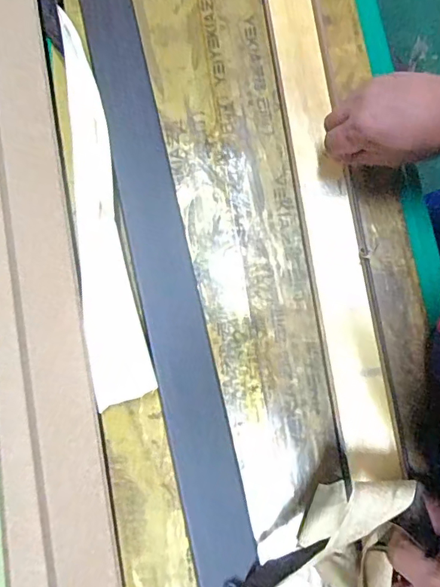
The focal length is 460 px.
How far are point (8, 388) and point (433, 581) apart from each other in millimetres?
404

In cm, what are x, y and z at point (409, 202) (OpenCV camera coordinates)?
(21.4, -10.3, 50.3)

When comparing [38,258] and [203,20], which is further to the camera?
[203,20]

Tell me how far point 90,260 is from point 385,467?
1.170ft

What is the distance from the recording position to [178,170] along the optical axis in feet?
1.68

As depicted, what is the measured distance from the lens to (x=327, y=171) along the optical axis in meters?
0.48

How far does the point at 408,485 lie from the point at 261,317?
200 mm

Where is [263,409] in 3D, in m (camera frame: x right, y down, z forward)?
(0.045, 0.117, 0.478)

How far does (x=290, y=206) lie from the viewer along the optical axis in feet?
1.64

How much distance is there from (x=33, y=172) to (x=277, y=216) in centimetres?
26.0

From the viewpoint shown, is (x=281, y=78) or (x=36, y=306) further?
(x=281, y=78)

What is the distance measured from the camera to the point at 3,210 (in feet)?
1.51

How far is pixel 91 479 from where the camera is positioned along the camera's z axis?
1.448ft

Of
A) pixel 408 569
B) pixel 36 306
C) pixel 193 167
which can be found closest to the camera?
pixel 408 569

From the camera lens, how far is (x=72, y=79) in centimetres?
49.5

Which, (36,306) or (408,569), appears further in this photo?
(36,306)

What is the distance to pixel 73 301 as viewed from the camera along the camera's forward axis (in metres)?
0.48

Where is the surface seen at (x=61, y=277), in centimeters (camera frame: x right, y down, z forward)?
(-16.1, -1.7, 47.3)

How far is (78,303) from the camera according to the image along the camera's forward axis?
48.2cm

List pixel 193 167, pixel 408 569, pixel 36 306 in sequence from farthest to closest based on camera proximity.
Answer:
pixel 193 167
pixel 36 306
pixel 408 569

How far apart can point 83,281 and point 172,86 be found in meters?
0.25

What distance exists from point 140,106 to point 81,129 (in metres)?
0.07

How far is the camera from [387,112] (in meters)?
0.38
